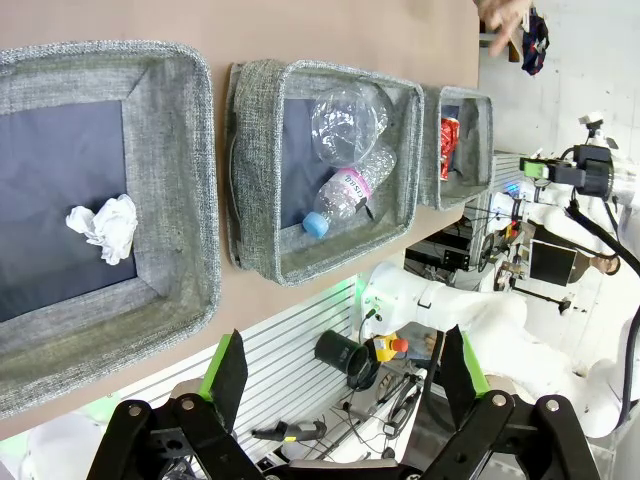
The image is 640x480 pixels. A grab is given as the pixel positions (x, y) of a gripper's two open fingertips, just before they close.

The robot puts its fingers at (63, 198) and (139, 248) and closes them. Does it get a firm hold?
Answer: No

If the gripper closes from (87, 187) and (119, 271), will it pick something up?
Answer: Yes

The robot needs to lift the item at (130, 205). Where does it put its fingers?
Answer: [[86, 191], [124, 262]]

